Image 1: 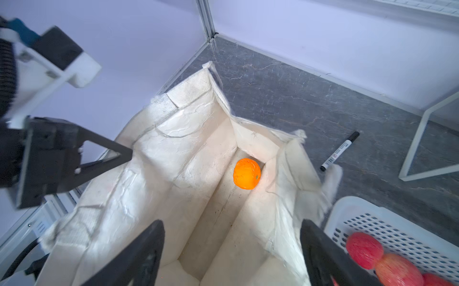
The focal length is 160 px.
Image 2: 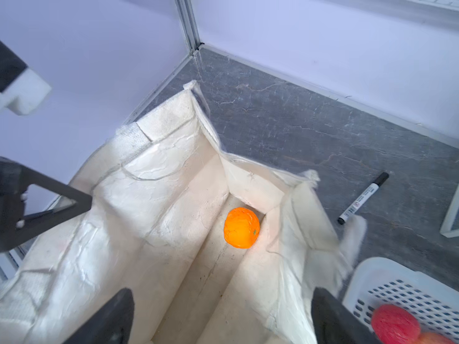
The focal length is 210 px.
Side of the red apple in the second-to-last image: right.
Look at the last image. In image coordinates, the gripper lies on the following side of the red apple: left.
